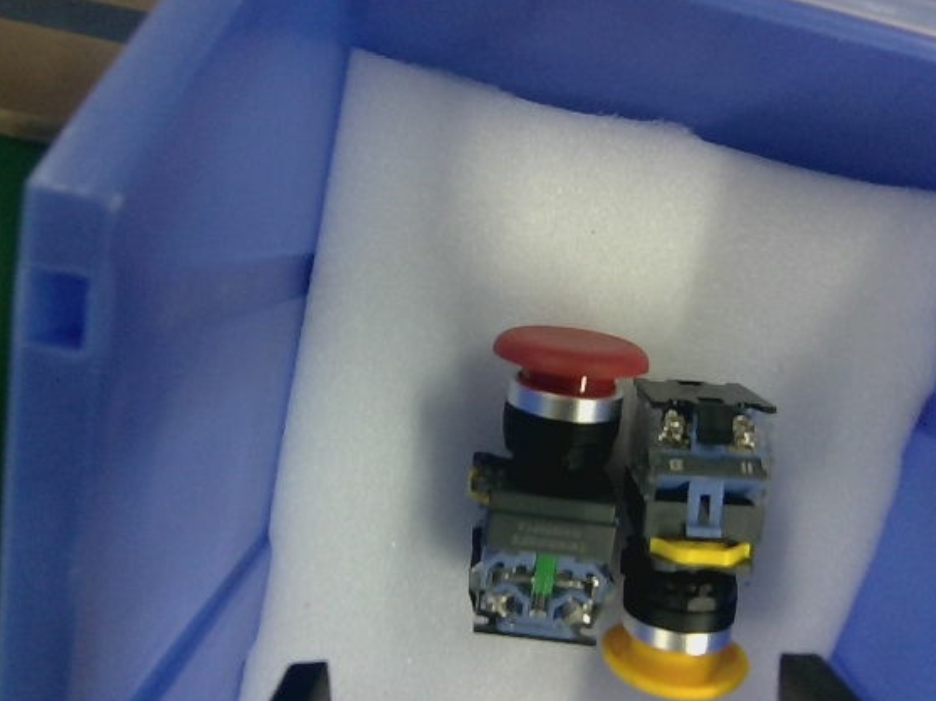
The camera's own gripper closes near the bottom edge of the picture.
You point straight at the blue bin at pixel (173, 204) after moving 6.0 centimeters to the left and 9.1 centimeters up.
